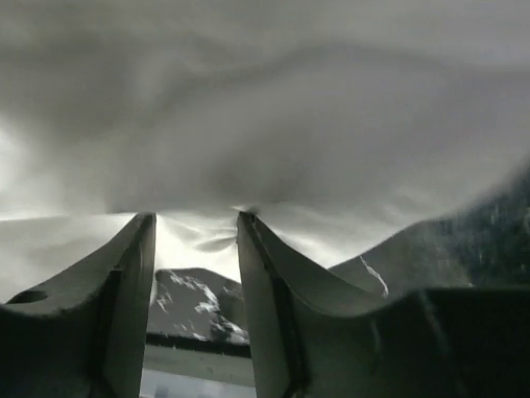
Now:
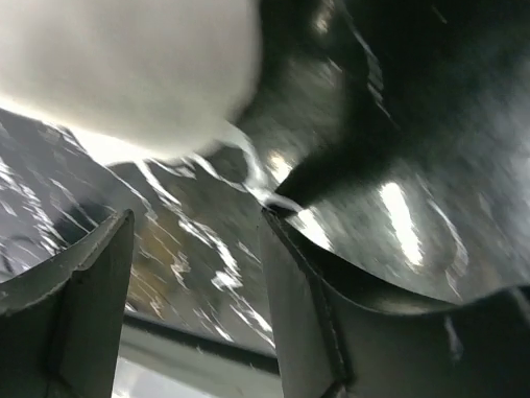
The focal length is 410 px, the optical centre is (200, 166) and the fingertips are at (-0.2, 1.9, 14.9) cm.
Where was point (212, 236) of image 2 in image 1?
[198, 283]
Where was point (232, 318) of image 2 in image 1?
[209, 327]
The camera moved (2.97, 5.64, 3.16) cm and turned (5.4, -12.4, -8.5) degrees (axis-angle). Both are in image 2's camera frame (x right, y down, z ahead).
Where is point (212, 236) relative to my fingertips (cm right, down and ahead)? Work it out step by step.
Same point in image 1: (198, 283)
Lens distortion: small
With the camera's turn undone = (198, 283) rotated by (-5.4, 12.4, 8.5) degrees = (268, 334)
Disparity in y = 334 - 236 = 98 px
Pixels from centre = 334 - 166 = 168 px
Depth = (focal length × move down - pixels from centre × move ahead) / disparity = (410 × 5.64 - 168 × 3.16) / 98 = (2312.4 - 530.88) / 98 = 1781.52 / 98 = 18.2 cm
Right of the camera = (x - centre x) × depth / focal length = (212 - 200) × 18.2 / 410 = 0.5 cm
Down from the camera = (y - centre y) × depth / focal length = (236 - 166) × 18.2 / 410 = 3.1 cm
Offset = (right, down, depth) - fingertips = (0.5, 3.1, 18.2) - (-0.2, 1.9, 14.9) = (0.7, 1.2, 3.3) cm
Is that point where the fingertips would close? no
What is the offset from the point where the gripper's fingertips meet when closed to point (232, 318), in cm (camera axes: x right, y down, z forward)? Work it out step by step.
Same point in image 1: (209, 327)
Lens distortion: small
With the camera's turn undone = (209, 327) rotated by (-5.4, 12.4, 8.5) degrees = (273, 384)
Disparity in y = 384 - 318 = 66 px
Pixels from centre = 384 - 166 = 218 px
Depth = (focal length × move down - pixels from centre × move ahead) / disparity = (410 × 5.64 - 218 × 3.16) / 66 = (2312.4 - 688.88) / 66 = 1623.52 / 66 = 24.6 cm
Right of the camera = (x - centre x) × depth / focal length = (232 - 200) × 24.6 / 410 = 1.9 cm
Down from the camera = (y - centre y) × depth / focal length = (318 - 166) × 24.6 / 410 = 9.1 cm
Offset = (right, down, depth) - fingertips = (1.9, 9.1, 24.6) - (-0.2, 1.9, 14.9) = (2.1, 7.2, 9.7) cm
Is that point where the fingertips would close? no
